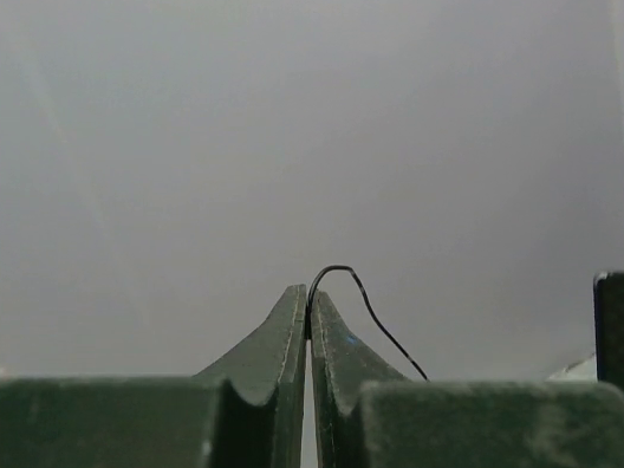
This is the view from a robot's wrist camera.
range to the spot at (586, 137): 75.4 cm
3D distance between the spot at (605, 90) and the spot at (214, 136): 63.6 cm
the spot at (271, 14) z distance from camera: 54.6 cm
measured distance the spot at (214, 281) to the spot at (160, 240): 8.5 cm
